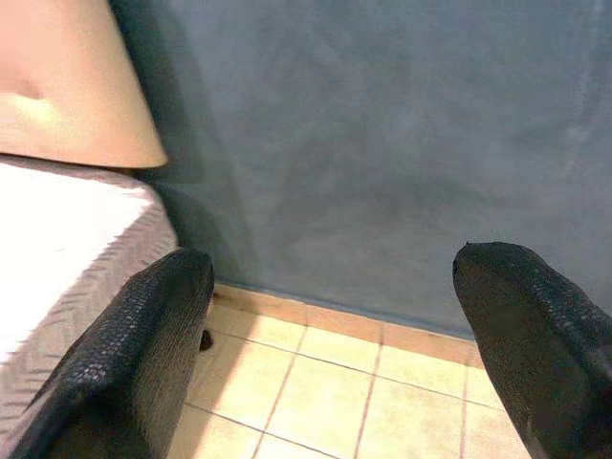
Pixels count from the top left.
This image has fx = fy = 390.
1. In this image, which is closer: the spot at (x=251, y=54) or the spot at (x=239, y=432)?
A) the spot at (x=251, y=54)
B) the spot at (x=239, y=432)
A
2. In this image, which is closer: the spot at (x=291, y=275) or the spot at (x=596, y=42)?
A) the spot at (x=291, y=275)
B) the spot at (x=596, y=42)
B
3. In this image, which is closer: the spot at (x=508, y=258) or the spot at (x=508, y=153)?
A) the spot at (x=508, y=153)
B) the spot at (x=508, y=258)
B
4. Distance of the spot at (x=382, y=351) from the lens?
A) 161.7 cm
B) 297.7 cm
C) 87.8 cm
C
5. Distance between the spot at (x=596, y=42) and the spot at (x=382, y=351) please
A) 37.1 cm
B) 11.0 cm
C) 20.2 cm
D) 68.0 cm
D
